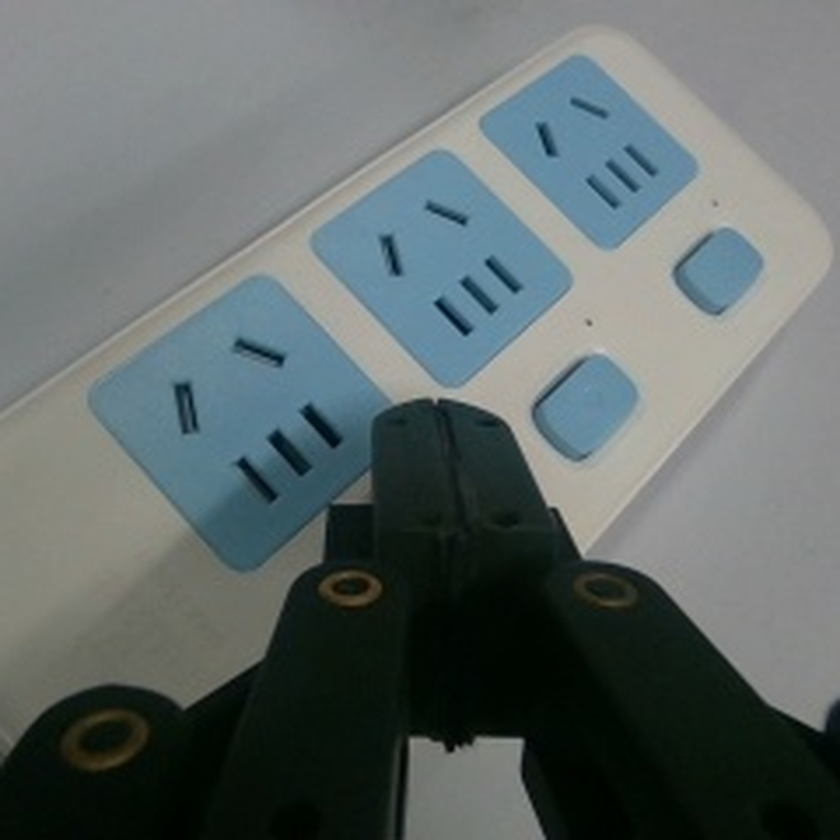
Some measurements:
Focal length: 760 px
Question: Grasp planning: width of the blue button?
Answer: 1.2 centimetres.

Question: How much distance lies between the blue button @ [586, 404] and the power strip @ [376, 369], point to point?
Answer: 3.5 centimetres.

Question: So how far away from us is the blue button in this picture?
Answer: 12.2 centimetres.

